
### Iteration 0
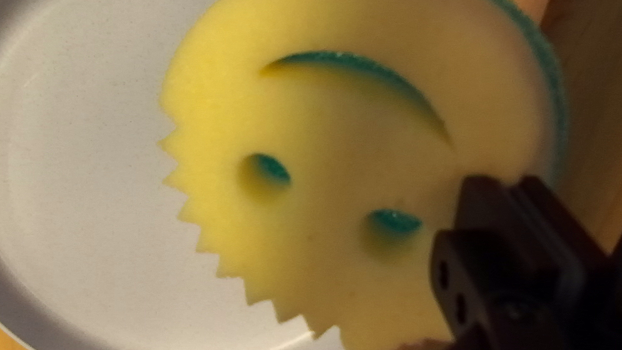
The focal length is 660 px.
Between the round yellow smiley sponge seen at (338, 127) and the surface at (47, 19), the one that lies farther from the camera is the surface at (47, 19).
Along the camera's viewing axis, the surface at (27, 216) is 12.9 in out.

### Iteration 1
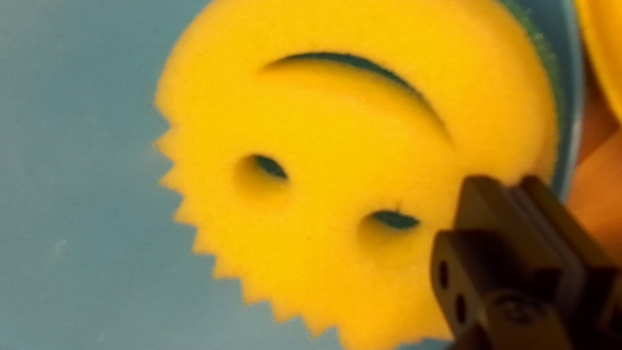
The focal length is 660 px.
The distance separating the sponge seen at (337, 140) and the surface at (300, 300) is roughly 1.9 in.
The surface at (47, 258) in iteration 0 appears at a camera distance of 13.4 in.
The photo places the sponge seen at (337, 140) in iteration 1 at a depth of 6.3 in.
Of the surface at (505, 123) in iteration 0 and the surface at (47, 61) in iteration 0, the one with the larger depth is the surface at (47, 61) in iteration 0.
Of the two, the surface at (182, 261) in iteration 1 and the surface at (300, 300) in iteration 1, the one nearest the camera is the surface at (300, 300) in iteration 1.
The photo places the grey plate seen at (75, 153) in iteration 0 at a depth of 12.5 in.
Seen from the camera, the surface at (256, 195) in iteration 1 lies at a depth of 6.9 in.
